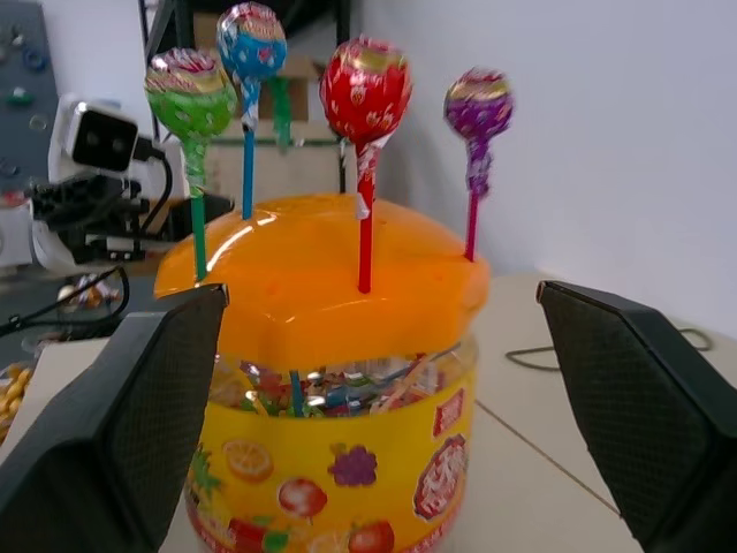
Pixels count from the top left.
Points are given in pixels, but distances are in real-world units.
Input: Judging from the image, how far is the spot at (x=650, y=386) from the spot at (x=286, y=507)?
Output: 5.9 inches.
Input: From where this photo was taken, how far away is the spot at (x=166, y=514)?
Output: 2.7 inches.
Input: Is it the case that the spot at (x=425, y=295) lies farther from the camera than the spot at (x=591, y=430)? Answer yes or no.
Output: Yes.
